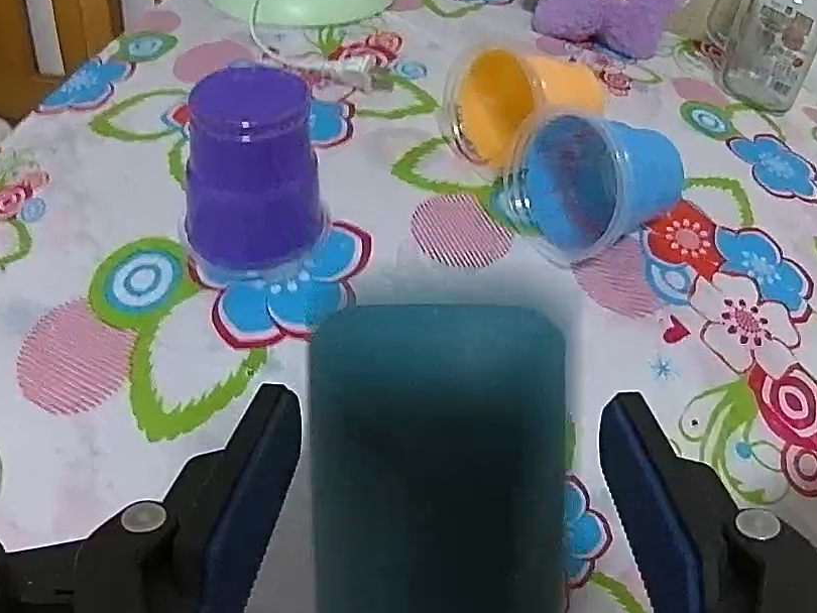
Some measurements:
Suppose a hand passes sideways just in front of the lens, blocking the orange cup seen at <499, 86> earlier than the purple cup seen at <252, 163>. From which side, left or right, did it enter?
Right

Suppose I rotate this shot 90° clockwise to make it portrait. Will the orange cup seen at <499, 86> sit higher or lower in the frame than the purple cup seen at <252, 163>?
Lower

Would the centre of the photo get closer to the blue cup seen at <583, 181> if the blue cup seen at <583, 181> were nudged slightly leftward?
Yes

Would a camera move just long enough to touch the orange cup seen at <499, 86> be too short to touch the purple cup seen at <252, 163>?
No

